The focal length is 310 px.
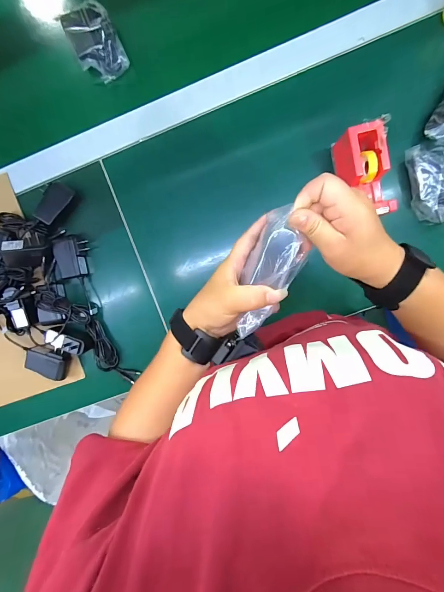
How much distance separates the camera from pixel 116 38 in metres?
0.488

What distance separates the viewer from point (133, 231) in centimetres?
53.3

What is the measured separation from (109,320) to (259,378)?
0.396 metres

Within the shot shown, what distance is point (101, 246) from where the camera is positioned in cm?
54.6

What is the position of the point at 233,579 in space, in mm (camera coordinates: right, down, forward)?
(5, 134, 147)

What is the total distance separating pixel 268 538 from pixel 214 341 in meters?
0.192

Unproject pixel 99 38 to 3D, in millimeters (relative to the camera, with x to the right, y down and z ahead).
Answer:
(-196, -411, 483)

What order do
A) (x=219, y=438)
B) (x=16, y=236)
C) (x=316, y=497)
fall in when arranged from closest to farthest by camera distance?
1. (x=316, y=497)
2. (x=219, y=438)
3. (x=16, y=236)

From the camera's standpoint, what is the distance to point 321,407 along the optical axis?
0.210 m

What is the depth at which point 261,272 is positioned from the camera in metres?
0.279

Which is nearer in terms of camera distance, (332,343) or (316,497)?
(316,497)

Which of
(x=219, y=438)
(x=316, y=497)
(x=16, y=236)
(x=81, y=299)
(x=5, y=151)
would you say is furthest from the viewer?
(x=5, y=151)

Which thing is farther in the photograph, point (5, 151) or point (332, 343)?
point (5, 151)

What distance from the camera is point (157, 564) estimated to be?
6.50 inches

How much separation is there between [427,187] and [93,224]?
21.48 inches

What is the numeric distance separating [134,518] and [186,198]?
1.634 feet

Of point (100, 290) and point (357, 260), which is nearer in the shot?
point (357, 260)

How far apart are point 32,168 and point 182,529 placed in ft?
1.905

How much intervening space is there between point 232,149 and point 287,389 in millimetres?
498

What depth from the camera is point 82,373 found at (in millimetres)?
567

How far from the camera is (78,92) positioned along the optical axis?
33.39 inches

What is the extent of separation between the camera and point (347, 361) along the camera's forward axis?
0.764 feet

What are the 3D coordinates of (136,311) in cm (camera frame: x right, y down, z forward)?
(-15.4, 2.7, 55.1)
